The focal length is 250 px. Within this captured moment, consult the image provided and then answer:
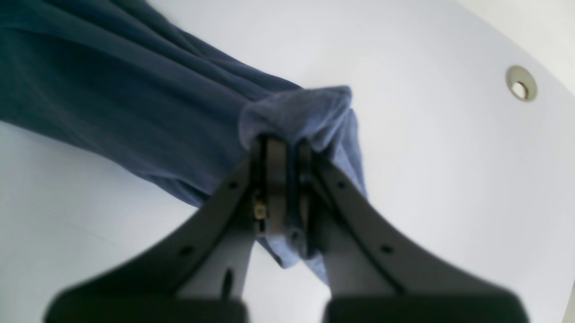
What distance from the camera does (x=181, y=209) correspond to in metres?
0.259

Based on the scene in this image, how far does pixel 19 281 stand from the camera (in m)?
0.222

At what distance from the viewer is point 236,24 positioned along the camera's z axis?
32.3 cm

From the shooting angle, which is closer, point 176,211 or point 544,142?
point 176,211

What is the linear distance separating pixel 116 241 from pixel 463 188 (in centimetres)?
43.5

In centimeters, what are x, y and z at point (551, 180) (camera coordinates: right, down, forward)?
(42.2, 2.9, 38.7)

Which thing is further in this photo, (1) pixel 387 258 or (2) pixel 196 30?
(2) pixel 196 30

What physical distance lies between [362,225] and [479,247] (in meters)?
0.371

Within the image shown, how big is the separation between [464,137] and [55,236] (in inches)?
20.41

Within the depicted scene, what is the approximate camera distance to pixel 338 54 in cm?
34.8

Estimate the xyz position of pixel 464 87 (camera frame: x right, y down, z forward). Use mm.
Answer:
(280, -118, 387)

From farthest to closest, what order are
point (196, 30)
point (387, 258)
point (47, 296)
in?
point (196, 30)
point (47, 296)
point (387, 258)

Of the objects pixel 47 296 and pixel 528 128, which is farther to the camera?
pixel 528 128

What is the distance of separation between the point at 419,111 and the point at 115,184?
15.67 inches

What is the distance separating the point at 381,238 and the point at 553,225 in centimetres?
49.8

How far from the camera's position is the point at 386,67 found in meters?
0.362

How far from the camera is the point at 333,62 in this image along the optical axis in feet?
1.127

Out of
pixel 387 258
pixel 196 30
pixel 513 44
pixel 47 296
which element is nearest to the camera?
pixel 387 258

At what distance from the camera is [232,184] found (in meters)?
0.087

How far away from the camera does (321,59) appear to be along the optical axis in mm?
340

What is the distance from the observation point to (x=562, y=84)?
0.437 meters

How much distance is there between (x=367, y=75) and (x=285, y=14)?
143 mm

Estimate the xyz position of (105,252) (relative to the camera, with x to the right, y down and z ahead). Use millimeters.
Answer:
(-180, 90, 242)
